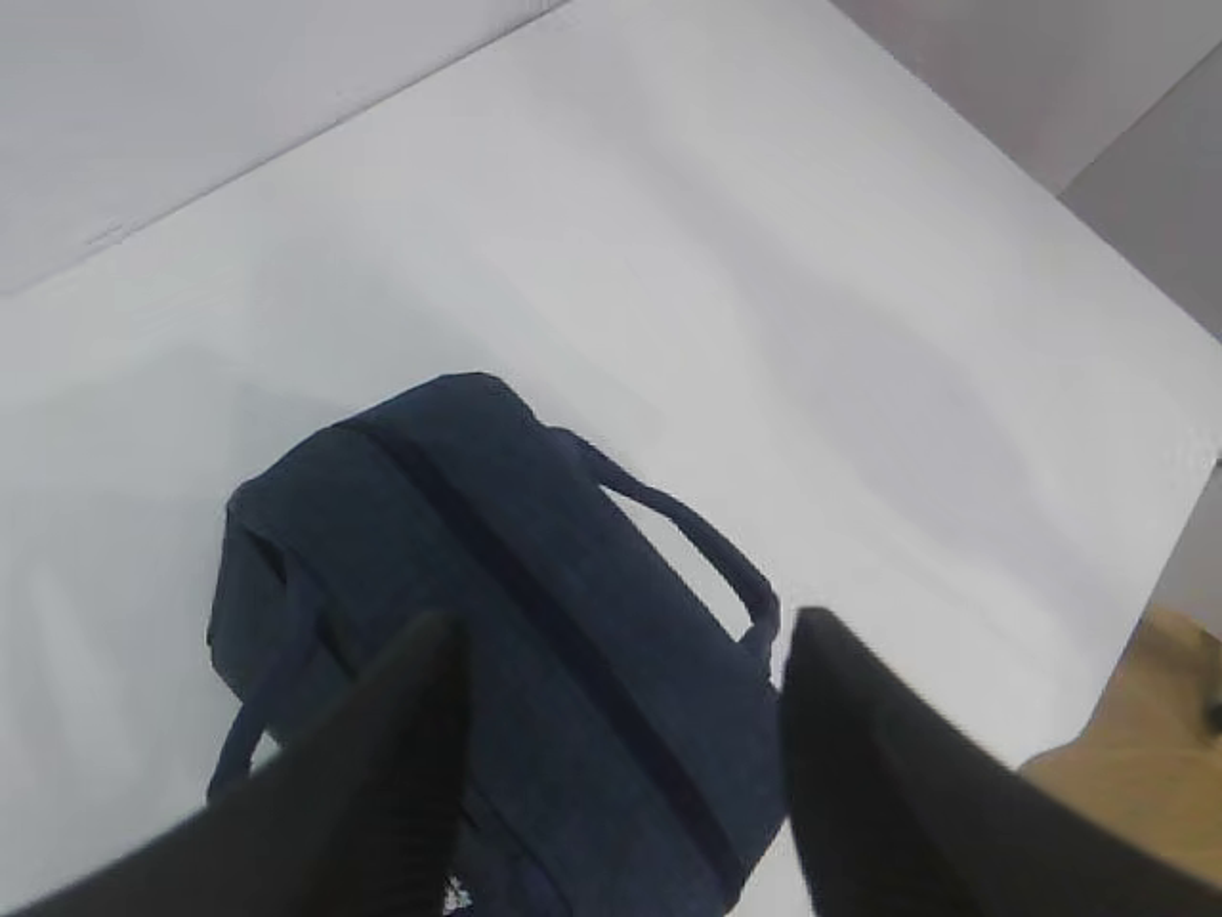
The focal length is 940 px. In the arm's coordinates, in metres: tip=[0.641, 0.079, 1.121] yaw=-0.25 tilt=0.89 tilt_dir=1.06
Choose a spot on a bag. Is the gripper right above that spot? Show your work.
Bag: at (579, 717)
Spot straight below the gripper: (373, 856)
Offset right in the image ≈ 0.043 m
Offset up in the image ≈ 0.032 m
Image right, in the arm's axes = (cos(yaw), sin(yaw)) = (cos(-0.25), sin(-0.25)) = (0.969, -0.247)
Image up, in the arm's axes = (-sin(yaw), cos(yaw)) = (0.247, 0.969)
Move = offset right · image right + offset up · image up = 0.043 · (0.969, -0.247) + 0.032 · (0.247, 0.969) = (0.050, 0.020) m
New position = tip + move = (0.641, 0.079) + (0.050, 0.020) = (0.691, 0.099) m
Length of the move = √(0.050² + 0.020²) = 0.054 m
Lined up (within 0.02 m)? 0.054 ≥ 0.02, so no
